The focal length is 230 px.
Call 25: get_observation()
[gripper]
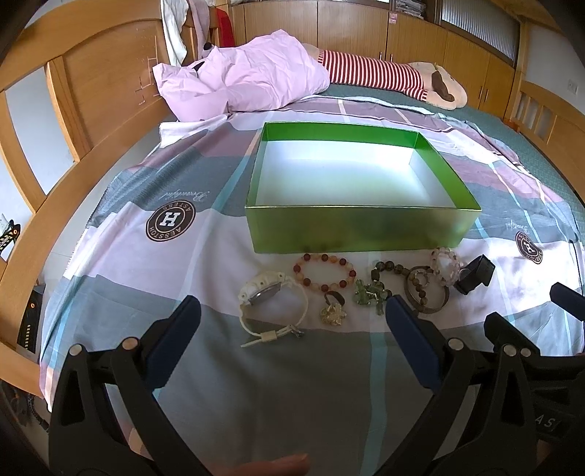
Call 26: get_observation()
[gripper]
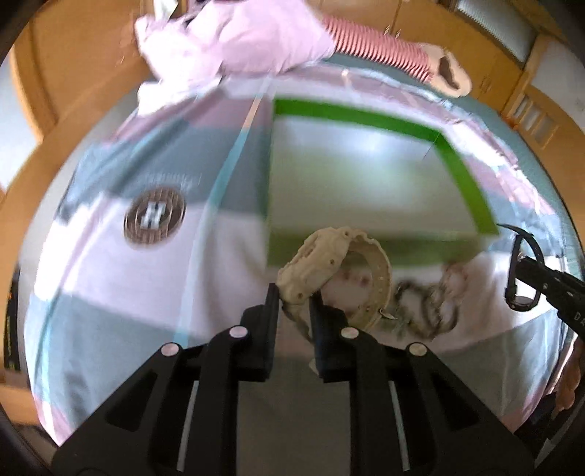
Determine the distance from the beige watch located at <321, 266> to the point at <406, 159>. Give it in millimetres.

319 mm

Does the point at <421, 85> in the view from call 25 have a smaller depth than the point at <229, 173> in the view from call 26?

no

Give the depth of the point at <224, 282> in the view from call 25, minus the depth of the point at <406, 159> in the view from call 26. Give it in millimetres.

-99 mm

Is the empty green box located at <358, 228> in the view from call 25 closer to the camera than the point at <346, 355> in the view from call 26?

no

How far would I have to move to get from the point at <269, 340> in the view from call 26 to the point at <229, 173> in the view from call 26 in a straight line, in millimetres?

234 mm

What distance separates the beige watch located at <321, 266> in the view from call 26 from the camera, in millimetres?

102 mm

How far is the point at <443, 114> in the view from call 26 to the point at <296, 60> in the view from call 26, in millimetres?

464 mm

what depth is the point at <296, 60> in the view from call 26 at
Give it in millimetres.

460 mm

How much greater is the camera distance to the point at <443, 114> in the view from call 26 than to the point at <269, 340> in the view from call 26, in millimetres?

427 mm

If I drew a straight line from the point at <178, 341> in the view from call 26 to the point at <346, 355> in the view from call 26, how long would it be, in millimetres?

163 mm

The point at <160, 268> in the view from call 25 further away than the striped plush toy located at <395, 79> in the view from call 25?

no

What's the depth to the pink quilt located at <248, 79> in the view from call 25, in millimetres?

517 mm

